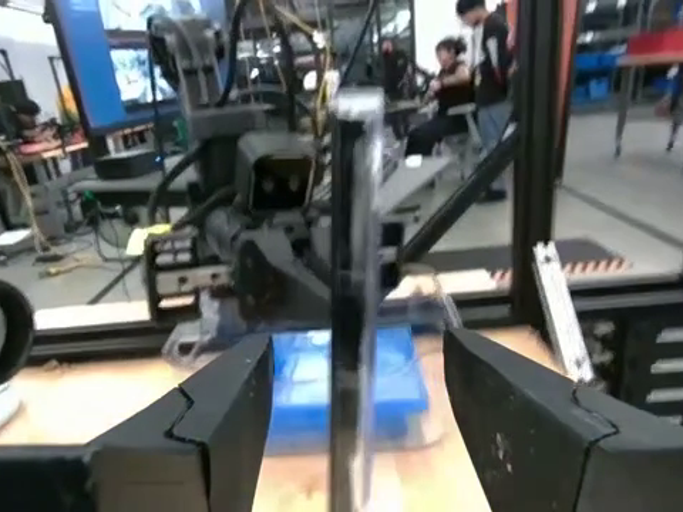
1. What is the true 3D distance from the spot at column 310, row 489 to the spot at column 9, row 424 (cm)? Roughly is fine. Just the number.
37
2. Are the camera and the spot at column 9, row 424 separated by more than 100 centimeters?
no
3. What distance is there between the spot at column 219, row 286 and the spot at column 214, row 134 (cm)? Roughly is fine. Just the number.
12
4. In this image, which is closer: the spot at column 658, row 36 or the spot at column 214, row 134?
spot at column 214, row 134
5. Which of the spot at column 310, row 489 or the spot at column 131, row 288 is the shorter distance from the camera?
spot at column 310, row 489
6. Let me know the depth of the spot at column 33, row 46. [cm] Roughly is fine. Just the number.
410
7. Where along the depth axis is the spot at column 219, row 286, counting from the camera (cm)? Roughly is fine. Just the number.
29
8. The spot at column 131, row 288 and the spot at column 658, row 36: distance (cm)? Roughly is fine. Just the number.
467
